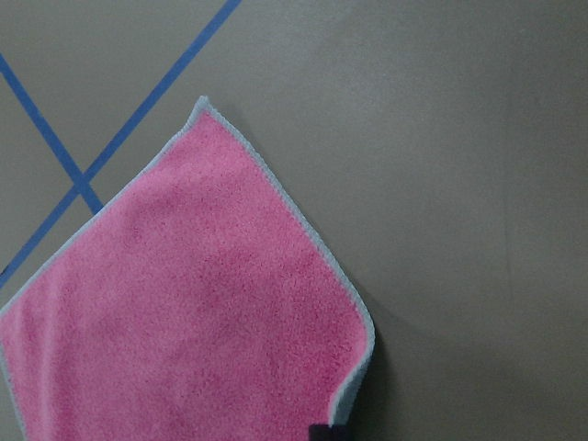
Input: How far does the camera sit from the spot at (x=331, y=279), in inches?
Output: approximately 8.6 in
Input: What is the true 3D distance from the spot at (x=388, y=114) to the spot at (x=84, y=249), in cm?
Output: approximately 22.0 cm
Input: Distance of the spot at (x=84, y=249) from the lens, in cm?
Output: approximately 29.2 cm
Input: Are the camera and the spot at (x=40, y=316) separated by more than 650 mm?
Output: no
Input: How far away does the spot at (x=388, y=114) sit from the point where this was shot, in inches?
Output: approximately 9.0 in
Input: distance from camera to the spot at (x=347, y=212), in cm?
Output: approximately 22.7 cm
